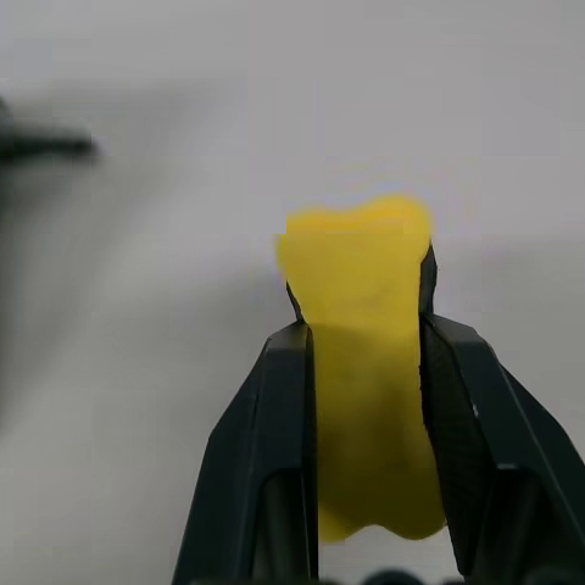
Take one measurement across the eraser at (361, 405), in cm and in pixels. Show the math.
True size: about 6.1 cm
Edges: (352, 207), (368, 526)
Size in pixels = sqrt((368 - 352)^2 + (526 - 207)^2) = 319 px
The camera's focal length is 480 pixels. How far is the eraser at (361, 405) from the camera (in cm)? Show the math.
Distance = focal length * true size / size in pixels = 480 * 6.1 / 319 = 9.2 cm
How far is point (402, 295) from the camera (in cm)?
9.1
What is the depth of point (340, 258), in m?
0.094
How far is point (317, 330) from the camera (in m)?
0.092
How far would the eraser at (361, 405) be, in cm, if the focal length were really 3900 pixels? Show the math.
Distance = focal length * true size / size in pixels = 3900 * 6.1 / 319 = 74.6 cm
